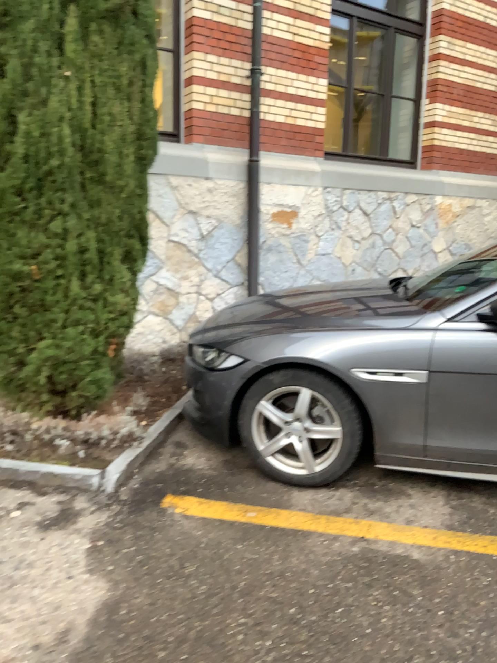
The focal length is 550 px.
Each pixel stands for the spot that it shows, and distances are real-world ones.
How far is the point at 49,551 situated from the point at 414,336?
1.85 meters

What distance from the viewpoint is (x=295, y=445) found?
9.28 ft

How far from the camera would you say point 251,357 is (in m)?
2.81

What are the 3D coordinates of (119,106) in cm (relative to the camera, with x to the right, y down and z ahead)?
(-69, -117, 298)

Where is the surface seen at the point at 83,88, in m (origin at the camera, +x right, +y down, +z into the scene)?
(-0.85, -1.23, 2.88)

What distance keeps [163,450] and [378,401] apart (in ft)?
4.30

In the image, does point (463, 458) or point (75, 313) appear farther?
point (75, 313)

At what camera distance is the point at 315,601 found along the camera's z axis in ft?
6.66

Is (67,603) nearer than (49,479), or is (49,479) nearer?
(67,603)

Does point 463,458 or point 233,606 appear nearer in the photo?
point 233,606

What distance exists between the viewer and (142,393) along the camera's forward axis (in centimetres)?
370

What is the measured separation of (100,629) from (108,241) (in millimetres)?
1998

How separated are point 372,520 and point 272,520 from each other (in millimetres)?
467

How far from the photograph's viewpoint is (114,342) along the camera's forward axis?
3.37m

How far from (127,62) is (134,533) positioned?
2.39m

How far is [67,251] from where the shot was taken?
2945mm

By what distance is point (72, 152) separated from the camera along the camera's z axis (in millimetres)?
2891

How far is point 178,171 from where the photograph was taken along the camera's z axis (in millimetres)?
4941

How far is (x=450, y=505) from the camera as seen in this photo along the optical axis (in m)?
2.67

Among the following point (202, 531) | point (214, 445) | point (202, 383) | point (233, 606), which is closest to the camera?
point (233, 606)

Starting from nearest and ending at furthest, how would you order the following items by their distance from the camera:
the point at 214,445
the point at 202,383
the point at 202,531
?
the point at 202,531, the point at 202,383, the point at 214,445

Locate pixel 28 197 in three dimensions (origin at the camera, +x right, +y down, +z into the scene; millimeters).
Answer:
(-1126, -655, 2850)

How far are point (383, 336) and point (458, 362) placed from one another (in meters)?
0.35
